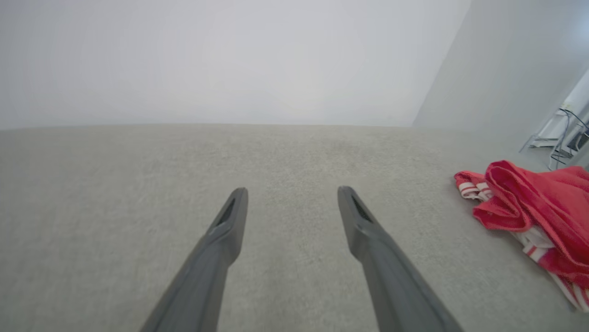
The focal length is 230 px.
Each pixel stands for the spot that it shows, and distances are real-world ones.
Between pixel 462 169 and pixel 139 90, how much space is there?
58.4cm

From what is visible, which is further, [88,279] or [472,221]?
[472,221]

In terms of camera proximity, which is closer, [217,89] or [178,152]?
[178,152]

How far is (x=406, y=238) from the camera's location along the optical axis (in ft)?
0.693

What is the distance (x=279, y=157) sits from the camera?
28.9cm

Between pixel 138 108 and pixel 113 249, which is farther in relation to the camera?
pixel 138 108

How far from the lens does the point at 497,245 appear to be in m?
0.224

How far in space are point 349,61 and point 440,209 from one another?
0.427 metres

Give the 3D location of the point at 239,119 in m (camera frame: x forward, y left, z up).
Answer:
(0.541, 0.127, 0.094)

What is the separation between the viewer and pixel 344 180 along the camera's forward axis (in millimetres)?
268

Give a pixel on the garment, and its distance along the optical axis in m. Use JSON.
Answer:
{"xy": [538, 208], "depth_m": 0.212}

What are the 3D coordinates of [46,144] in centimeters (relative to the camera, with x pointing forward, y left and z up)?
(26.0, 29.7, 1.7)

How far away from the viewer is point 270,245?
18.5 centimetres

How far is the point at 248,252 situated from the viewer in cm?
17.7

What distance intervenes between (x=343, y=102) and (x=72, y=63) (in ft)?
1.884

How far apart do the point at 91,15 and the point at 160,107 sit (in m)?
0.180

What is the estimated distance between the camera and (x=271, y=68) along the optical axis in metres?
0.502

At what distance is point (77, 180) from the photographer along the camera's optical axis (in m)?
0.216
